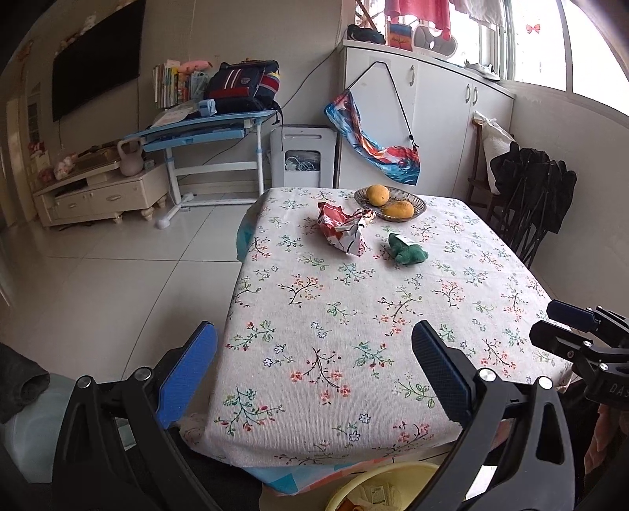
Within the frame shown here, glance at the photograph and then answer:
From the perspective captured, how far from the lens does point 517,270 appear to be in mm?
321

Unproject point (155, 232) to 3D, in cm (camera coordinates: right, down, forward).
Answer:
(-90.7, -13.2, 118.7)

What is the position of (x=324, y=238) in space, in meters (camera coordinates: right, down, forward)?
(0.018, -0.027, 0.382)

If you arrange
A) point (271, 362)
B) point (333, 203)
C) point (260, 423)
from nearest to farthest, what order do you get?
point (260, 423), point (271, 362), point (333, 203)

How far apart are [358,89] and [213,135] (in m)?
0.77

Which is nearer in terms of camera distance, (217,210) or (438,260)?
(438,260)

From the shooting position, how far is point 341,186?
1.39 metres

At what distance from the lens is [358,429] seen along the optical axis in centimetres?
15.5

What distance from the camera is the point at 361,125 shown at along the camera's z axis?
1150mm

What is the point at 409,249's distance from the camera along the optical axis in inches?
12.81

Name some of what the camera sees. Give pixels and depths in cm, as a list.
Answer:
- crumpled red-and-white wrapper (342, 233): 33.0 cm

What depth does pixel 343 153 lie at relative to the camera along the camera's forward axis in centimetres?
125.4

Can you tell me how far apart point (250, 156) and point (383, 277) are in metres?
1.34

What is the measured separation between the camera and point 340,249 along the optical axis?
0.34 metres

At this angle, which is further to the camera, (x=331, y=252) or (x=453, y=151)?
(x=453, y=151)

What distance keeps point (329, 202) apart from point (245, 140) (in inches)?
44.85

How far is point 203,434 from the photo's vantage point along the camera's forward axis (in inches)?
5.73

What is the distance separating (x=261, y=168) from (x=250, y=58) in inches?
29.05
